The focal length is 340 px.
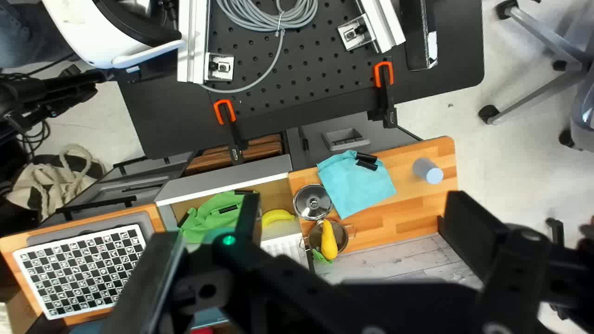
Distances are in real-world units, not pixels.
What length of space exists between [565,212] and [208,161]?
155.8cm

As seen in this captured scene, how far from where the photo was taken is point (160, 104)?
1.836ft

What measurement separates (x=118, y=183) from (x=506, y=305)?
1133 mm

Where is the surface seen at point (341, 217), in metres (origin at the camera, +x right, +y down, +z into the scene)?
(0.101, 0.115, 0.781)

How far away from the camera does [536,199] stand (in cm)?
148.9

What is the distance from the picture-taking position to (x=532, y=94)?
1197 millimetres

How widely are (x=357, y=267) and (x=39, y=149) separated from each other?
4.226 ft

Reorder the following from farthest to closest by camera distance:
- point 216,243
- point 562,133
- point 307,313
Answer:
point 562,133, point 216,243, point 307,313

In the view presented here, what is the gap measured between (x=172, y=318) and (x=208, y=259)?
2.5cm

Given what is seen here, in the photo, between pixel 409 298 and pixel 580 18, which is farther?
pixel 580 18

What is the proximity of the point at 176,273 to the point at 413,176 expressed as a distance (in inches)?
29.41

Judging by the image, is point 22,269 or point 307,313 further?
point 22,269

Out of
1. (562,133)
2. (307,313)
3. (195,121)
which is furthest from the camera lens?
(562,133)

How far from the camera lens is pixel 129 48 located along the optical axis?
0.457 m

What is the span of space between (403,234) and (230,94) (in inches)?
21.48

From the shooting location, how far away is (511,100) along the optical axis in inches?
52.95

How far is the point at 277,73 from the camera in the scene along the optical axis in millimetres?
536

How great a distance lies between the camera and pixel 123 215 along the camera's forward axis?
809 millimetres

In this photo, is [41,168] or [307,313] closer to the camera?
[307,313]

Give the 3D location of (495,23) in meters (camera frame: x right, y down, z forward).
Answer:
(0.728, -0.527, 1.248)

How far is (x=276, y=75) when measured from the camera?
537 millimetres

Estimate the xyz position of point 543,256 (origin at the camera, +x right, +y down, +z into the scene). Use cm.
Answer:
(7.7, 2.8, 10.6)

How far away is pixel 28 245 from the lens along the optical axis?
805 mm
